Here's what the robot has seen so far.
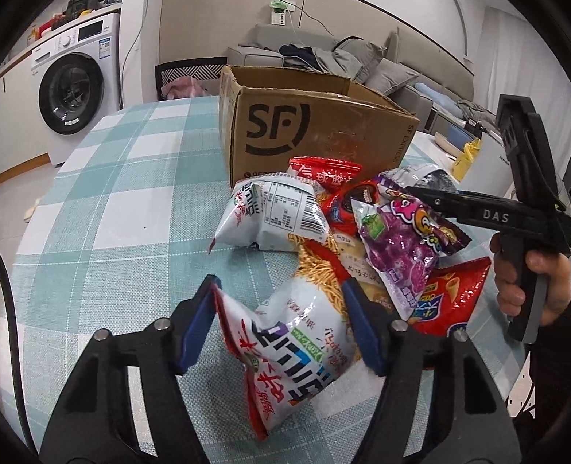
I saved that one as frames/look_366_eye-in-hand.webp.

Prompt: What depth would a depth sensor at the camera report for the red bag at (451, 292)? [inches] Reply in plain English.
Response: About 5.3 in.

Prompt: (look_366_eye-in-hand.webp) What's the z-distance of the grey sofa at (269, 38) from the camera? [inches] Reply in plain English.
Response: I'd estimate 61.1 in.

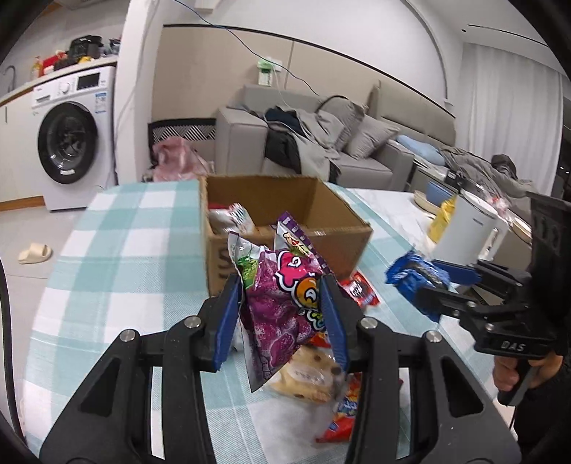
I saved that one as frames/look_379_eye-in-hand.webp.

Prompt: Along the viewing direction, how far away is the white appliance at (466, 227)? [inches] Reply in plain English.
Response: Around 24.0 in.

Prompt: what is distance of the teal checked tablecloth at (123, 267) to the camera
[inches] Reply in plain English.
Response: 12.9 in or so.

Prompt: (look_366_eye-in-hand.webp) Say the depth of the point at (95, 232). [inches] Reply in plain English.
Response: That's 7.3 in.

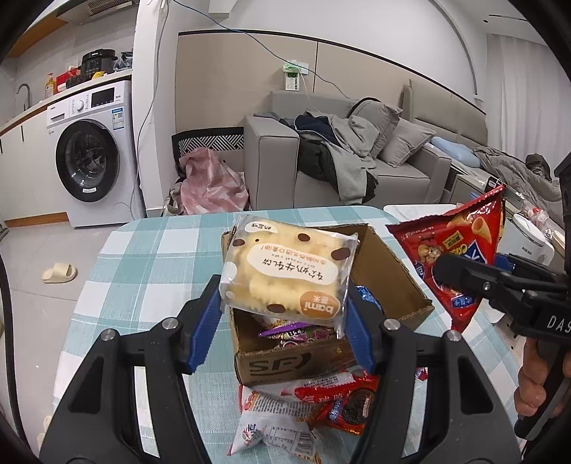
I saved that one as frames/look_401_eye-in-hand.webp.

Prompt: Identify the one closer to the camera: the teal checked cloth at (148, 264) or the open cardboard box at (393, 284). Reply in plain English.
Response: The open cardboard box is closer.

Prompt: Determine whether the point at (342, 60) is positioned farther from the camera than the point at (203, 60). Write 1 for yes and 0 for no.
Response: 1

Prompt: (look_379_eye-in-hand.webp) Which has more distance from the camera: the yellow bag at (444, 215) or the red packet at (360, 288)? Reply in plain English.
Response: It would be the yellow bag.

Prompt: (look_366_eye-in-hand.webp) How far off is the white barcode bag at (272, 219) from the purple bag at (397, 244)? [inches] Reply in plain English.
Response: 4.1 in

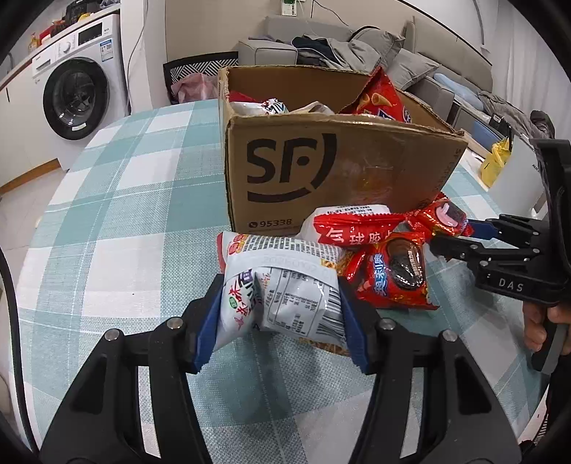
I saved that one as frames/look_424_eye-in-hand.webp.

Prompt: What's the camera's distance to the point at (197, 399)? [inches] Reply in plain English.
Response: Maybe 4.7 in.

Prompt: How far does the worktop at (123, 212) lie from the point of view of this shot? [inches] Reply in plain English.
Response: Its depth is about 8.8 in.

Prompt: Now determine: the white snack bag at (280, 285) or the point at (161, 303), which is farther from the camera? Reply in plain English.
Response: It would be the point at (161, 303).

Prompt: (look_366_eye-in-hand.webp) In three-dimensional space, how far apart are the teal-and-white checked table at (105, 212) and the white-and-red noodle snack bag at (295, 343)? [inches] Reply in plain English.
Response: Straight line: 10.2 in.

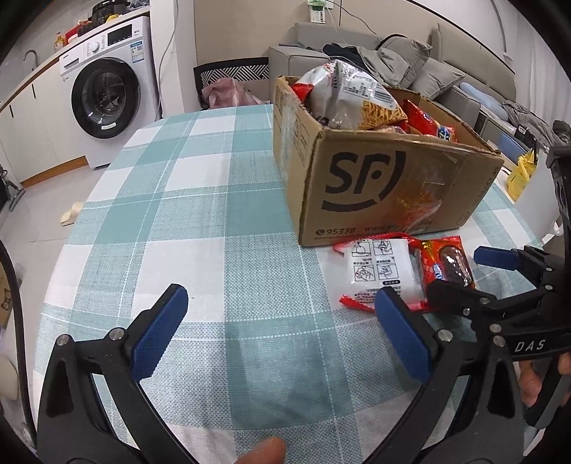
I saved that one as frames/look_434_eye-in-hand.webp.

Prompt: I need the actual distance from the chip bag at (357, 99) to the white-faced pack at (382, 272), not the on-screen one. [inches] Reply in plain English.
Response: 6.1 in or so.

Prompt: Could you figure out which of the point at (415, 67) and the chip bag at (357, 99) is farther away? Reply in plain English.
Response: It's the point at (415, 67).

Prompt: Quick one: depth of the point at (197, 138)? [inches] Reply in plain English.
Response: 15.3 in from the camera.

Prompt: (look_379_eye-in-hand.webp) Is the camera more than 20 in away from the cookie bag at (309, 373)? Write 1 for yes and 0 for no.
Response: 0

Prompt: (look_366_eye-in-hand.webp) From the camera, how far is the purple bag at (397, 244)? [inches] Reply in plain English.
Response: 6.5 in or so.

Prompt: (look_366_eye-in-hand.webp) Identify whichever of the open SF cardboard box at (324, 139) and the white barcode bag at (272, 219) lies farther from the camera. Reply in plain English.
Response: My answer is the open SF cardboard box.

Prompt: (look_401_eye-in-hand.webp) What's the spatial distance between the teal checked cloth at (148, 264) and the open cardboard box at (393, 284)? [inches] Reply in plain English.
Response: About 18.6 in apart.

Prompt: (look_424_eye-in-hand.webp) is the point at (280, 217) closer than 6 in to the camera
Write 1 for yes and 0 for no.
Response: 0

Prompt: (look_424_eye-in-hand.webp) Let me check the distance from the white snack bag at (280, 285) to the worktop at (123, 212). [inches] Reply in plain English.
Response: Around 9.4 in.

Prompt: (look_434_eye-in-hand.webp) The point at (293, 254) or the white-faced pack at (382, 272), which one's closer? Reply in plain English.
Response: The white-faced pack at (382, 272) is in front.

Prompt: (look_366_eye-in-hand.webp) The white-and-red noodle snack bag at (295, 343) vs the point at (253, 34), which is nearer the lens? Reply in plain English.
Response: The white-and-red noodle snack bag at (295, 343) is nearer.

